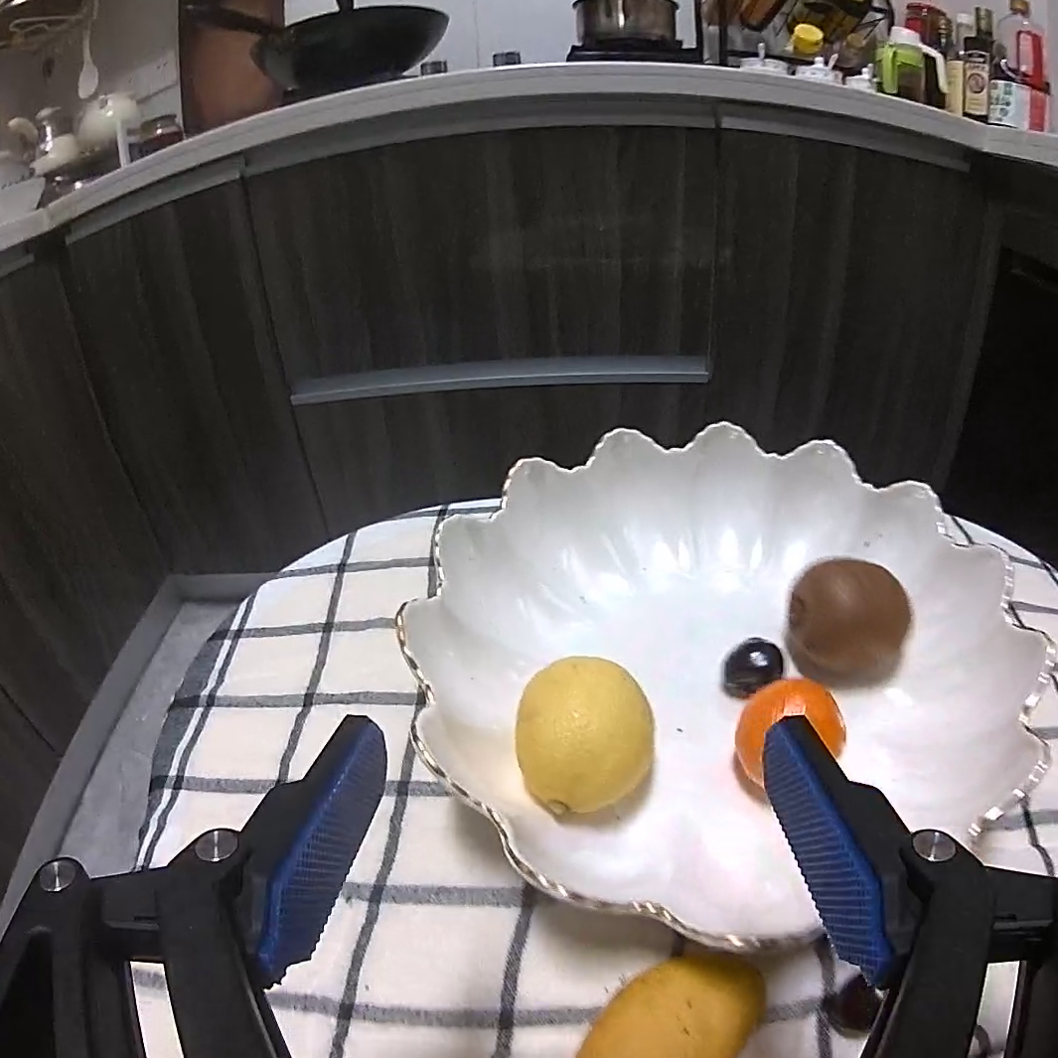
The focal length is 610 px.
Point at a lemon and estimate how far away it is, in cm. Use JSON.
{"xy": [583, 734], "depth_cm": 21.5}
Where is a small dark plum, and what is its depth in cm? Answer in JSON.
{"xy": [753, 665], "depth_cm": 27.2}
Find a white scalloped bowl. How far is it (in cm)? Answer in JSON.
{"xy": [680, 525], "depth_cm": 35.6}
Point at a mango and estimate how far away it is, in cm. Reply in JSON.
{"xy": [667, 1041], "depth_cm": 14.3}
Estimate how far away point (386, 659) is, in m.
0.318
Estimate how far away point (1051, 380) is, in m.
0.549
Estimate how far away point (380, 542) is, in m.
0.400
